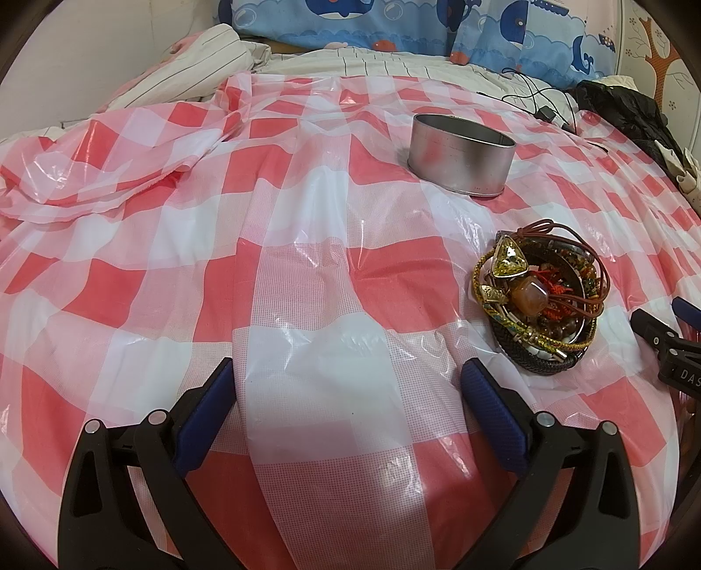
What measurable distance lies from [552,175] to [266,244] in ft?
0.979

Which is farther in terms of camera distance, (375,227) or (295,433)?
(375,227)

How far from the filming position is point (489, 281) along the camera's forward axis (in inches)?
4.60

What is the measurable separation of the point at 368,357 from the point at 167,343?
0.339 ft

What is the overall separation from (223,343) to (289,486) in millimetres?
74

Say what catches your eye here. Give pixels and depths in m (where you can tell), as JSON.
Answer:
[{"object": "striped blanket", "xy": [192, 70]}, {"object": "red-and-white checked sheet", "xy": [306, 245], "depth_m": 0.143}, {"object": "round metal tin", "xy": [460, 153], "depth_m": 0.181}]

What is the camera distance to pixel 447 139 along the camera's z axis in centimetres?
17.8

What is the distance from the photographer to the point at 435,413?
3.50 inches

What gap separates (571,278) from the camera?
11.0cm

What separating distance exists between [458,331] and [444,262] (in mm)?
43

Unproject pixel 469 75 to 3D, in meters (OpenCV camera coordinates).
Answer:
(0.354, -0.621, 0.557)

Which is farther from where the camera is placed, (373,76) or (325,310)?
(373,76)

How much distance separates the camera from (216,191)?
175mm

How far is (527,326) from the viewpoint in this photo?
10.0 cm

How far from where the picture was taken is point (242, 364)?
9.9cm

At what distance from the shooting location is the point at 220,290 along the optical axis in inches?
5.34

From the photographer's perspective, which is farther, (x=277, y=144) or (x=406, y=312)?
(x=277, y=144)

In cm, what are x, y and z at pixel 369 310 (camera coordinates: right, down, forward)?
(0.9, 1.1, 12.0)
